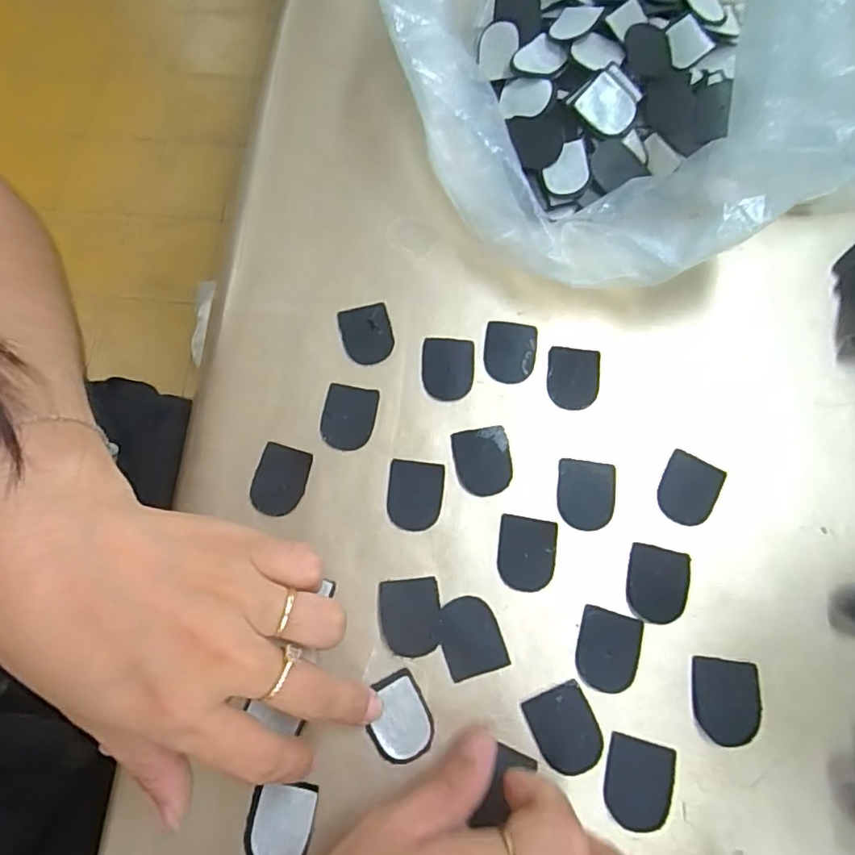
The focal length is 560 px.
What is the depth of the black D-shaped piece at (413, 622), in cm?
25.9
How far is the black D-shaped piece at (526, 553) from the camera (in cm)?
26.6
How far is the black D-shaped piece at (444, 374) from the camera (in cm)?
29.6
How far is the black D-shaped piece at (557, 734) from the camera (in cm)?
24.2
